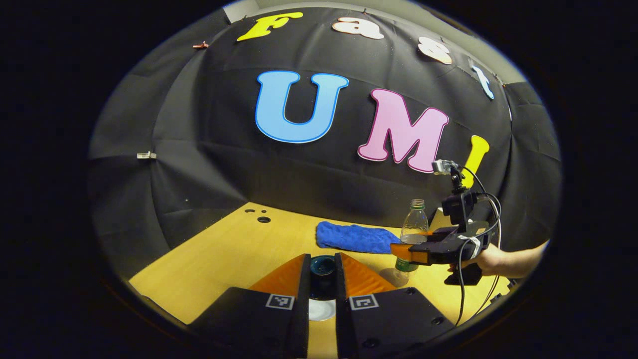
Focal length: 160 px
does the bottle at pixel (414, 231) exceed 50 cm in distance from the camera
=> no
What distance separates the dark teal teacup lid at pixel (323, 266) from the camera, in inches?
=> approximately 4.8 in
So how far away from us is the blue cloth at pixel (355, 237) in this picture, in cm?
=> approximately 53.5 cm
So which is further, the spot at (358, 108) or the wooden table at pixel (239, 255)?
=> the spot at (358, 108)
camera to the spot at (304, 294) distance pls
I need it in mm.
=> approximately 75 mm
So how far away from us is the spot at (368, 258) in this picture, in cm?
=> approximately 44.6 cm
